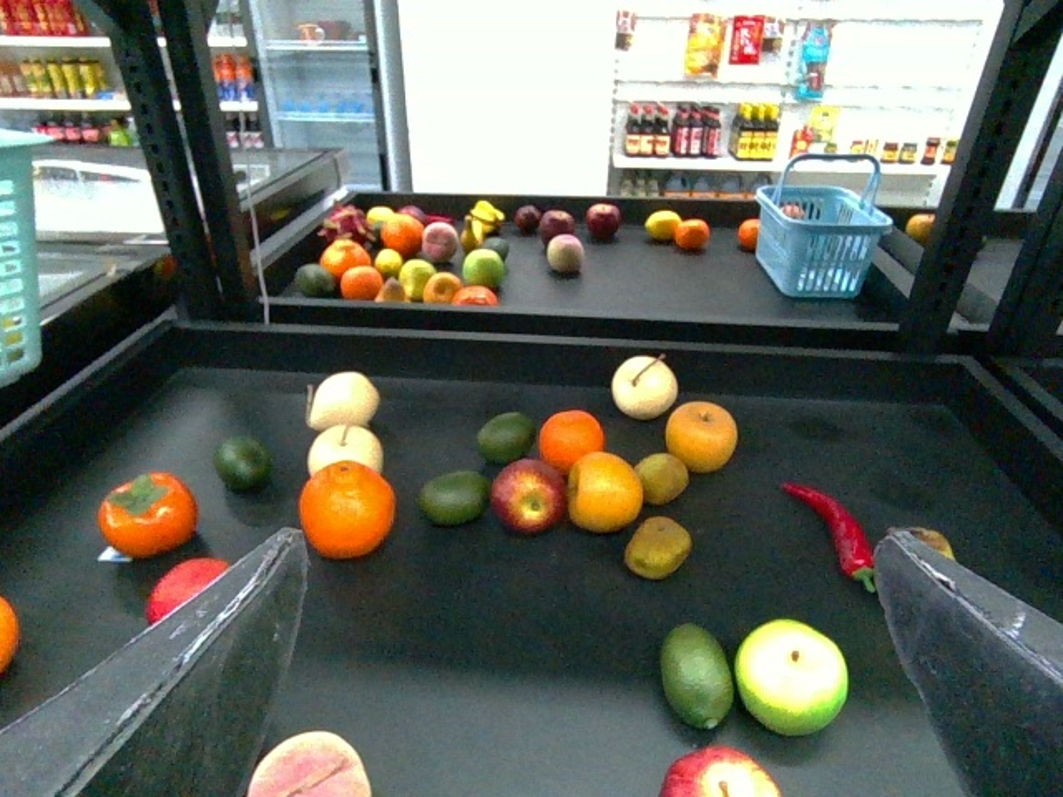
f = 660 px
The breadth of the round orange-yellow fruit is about 3.2 inches.
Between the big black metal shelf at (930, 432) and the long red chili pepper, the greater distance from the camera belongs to the big black metal shelf.
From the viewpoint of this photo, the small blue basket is 51.5 inches away.
